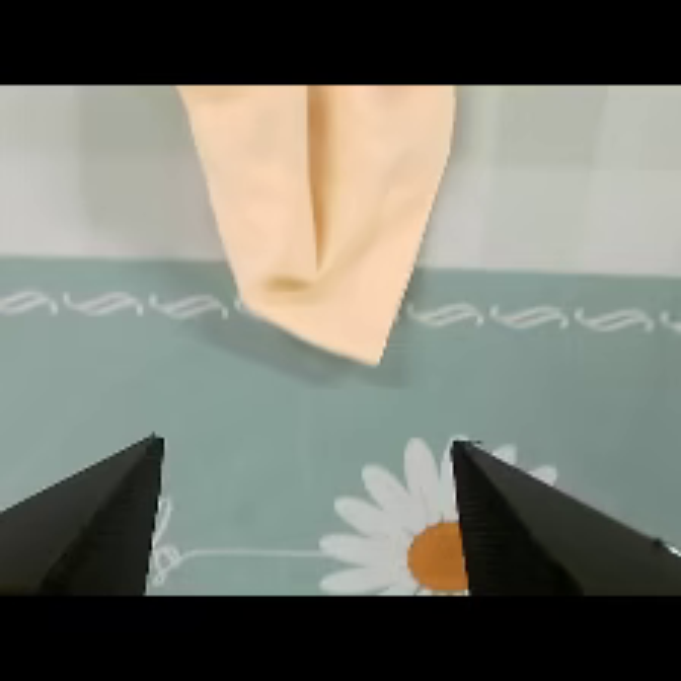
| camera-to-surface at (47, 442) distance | 321 mm |
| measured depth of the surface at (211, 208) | 289 mm |
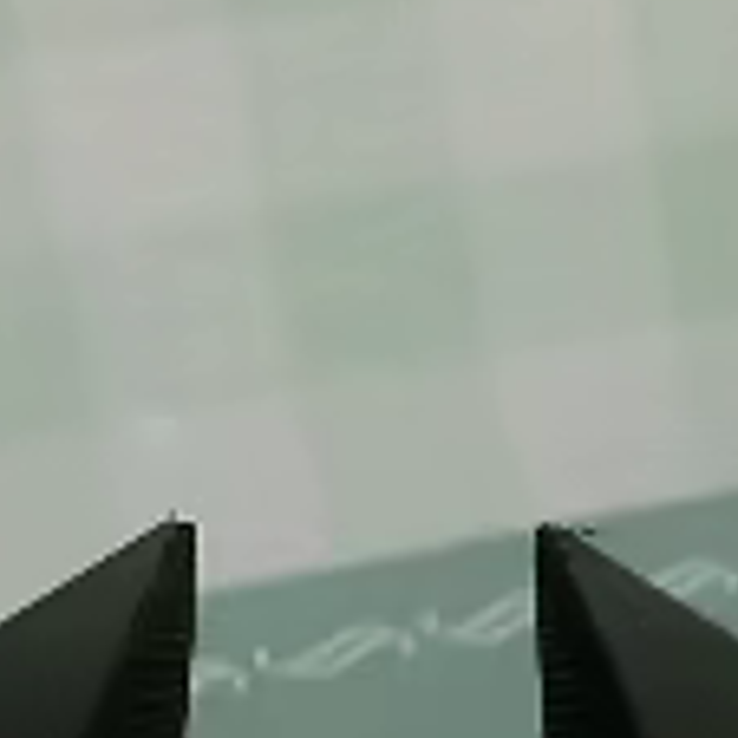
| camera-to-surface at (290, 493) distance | 317 mm |
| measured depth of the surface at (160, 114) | 304 mm |
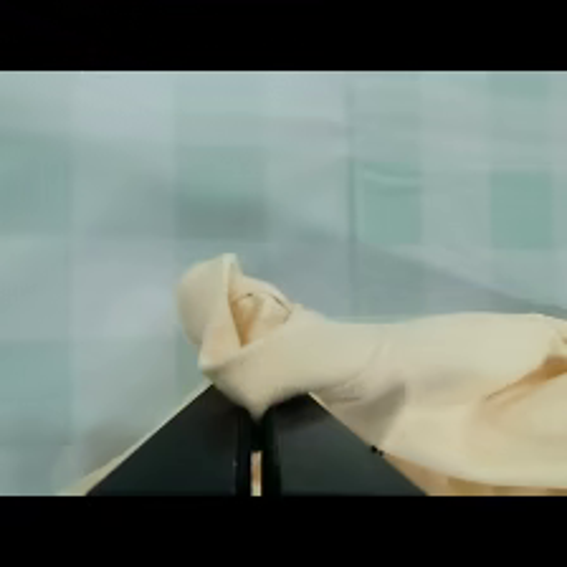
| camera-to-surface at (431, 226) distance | 287 mm |
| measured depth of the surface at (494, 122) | 304 mm |
